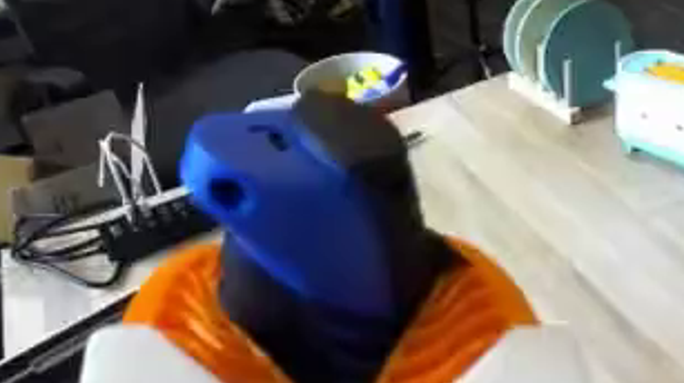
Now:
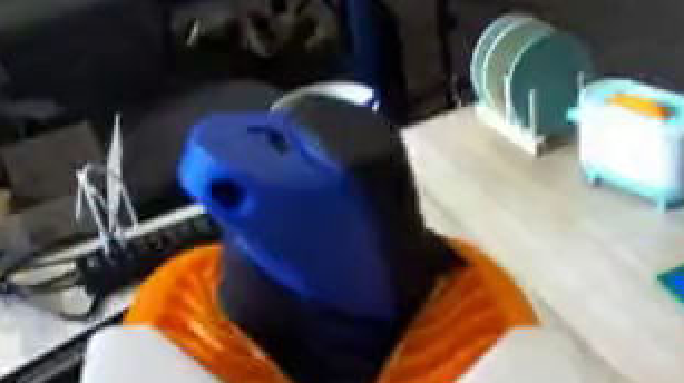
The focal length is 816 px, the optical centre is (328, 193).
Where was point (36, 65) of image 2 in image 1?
[60, 33]
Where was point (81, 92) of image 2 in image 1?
[105, 60]
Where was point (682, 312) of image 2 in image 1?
out of view
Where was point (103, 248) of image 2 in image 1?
[126, 216]
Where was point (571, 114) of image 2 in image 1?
[608, 84]
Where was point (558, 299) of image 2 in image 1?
[594, 271]
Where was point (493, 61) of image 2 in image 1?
[526, 30]
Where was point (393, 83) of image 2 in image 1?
[421, 52]
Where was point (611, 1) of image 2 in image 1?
out of view
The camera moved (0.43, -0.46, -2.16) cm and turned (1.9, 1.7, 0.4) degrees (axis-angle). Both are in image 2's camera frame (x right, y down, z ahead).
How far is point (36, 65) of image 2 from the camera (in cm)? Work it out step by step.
Same point in image 1: (60, 33)
Lens distortion: small
With the camera's turn undone = (60, 33) rotated by (-1.9, -1.7, -0.4) degrees = (34, 61)
Disparity in y = 61 - 65 = -4 px, too small to triangulate
Depth by eye ≈ 181.4 cm
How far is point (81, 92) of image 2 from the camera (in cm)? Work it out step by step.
Same point in image 1: (105, 60)
Lens distortion: small
With the camera's turn undone = (105, 60) rotated by (-1.9, -1.7, -0.4) degrees = (79, 88)
Disparity in y = 88 - 92 = -4 px, too small to triangulate
Depth by eye ≈ 186.9 cm
